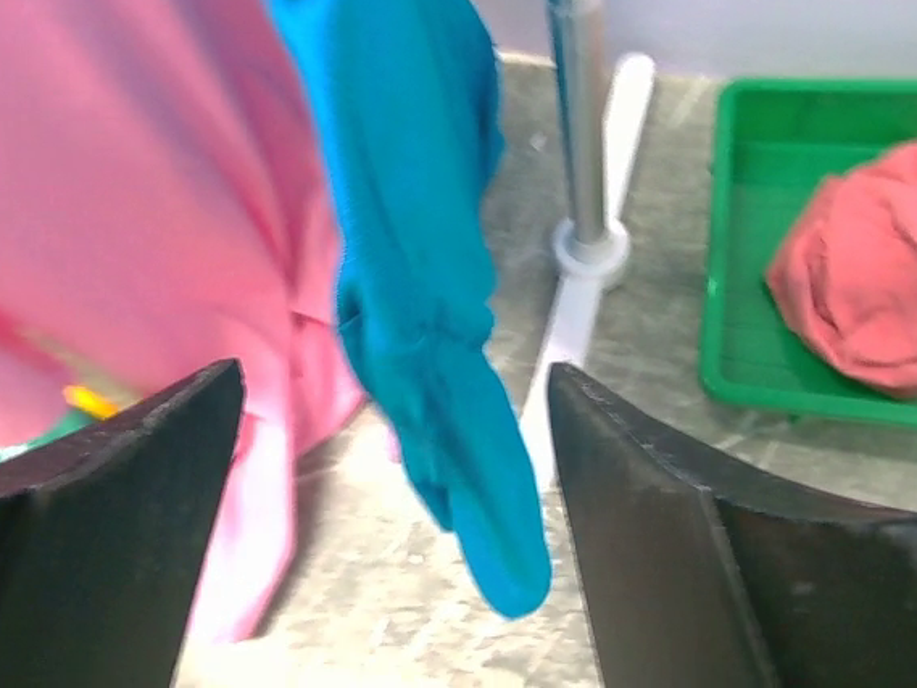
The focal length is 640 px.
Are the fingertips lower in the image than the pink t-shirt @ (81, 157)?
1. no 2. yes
2
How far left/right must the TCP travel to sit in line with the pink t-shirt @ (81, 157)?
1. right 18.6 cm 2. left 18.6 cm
2
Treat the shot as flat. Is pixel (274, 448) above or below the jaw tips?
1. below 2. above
1
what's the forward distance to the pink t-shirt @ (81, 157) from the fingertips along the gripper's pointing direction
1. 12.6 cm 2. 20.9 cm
2
